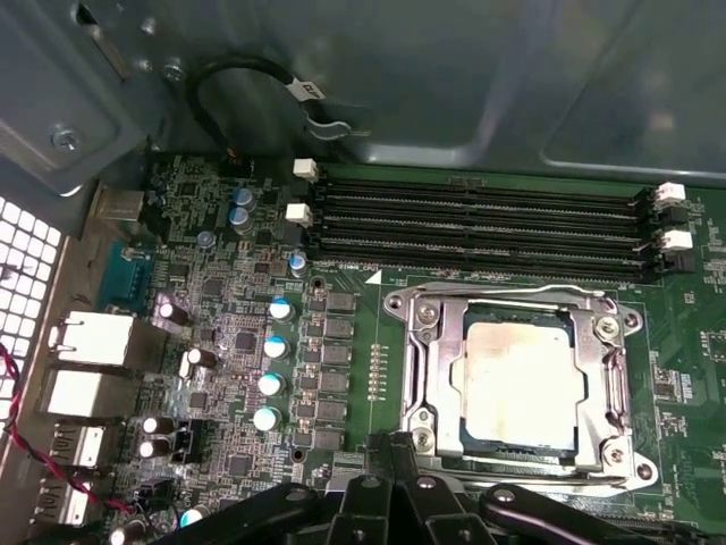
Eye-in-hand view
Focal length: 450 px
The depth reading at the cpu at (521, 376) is 6.6 inches.
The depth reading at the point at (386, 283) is 7.3 inches.
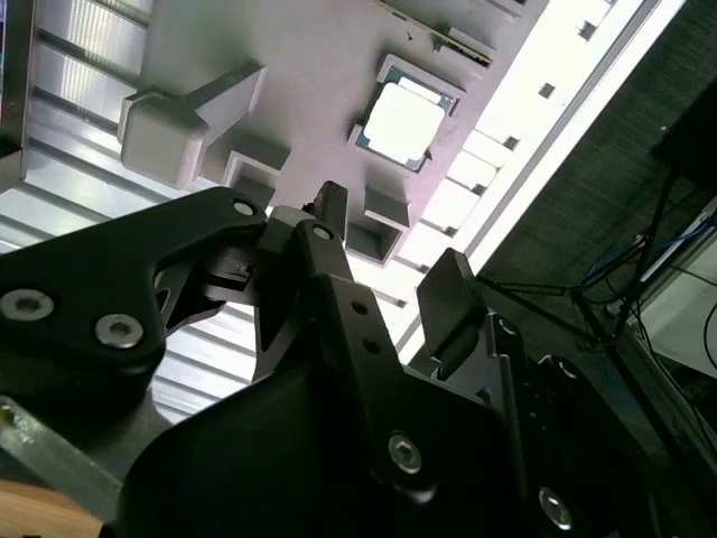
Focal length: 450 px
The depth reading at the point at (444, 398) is 3.5 inches.
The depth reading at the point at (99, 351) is 2.5 inches.
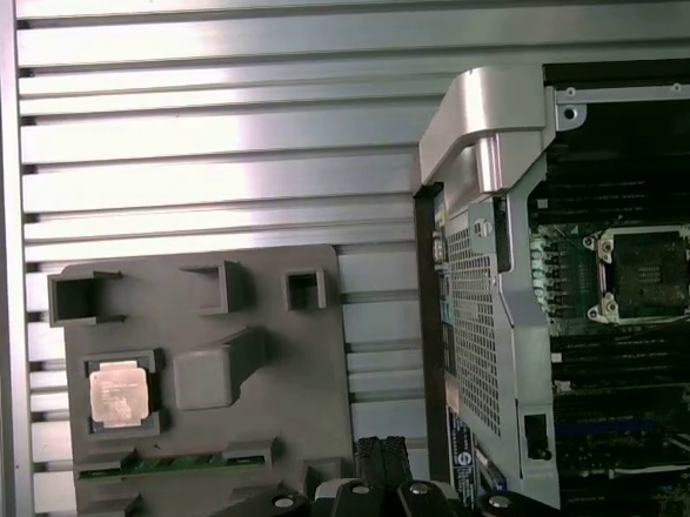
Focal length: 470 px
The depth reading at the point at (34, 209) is 15.0 inches.
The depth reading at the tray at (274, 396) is 14.3 inches.
